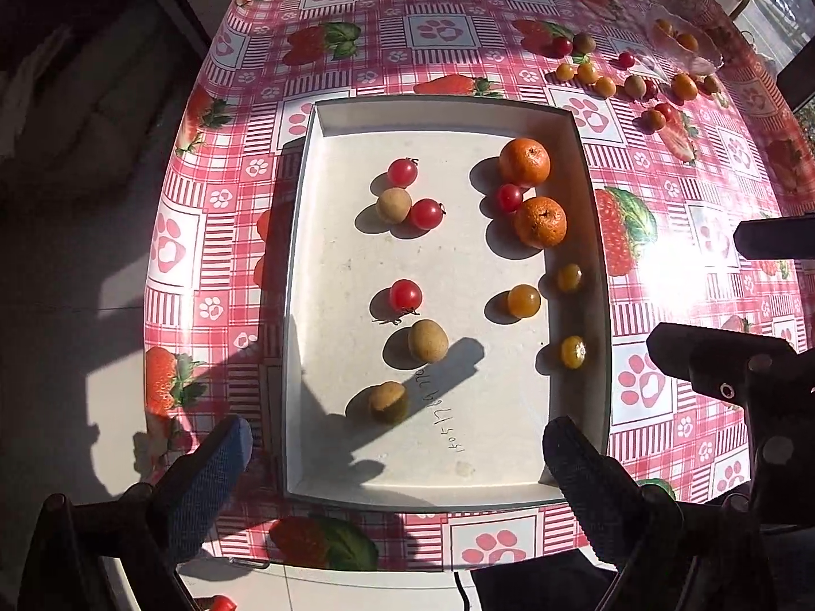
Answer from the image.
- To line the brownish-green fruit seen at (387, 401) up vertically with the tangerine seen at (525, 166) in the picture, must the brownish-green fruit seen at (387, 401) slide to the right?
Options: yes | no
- yes
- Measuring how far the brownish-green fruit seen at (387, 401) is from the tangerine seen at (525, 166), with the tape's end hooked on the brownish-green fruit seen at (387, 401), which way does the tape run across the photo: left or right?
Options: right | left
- right
